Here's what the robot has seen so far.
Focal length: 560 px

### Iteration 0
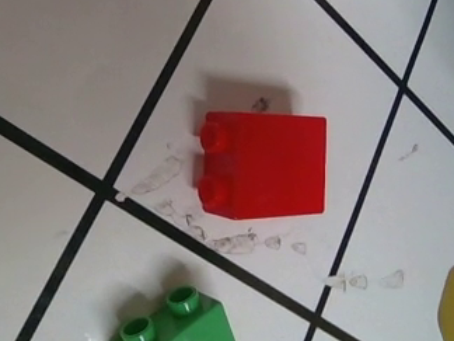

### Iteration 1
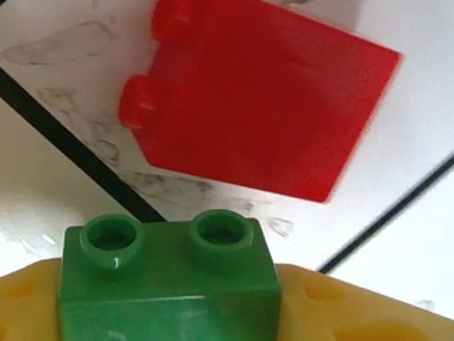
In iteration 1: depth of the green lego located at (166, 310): 81 mm
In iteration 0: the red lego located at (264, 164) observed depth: 167 mm
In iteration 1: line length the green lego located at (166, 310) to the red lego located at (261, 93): 37 mm
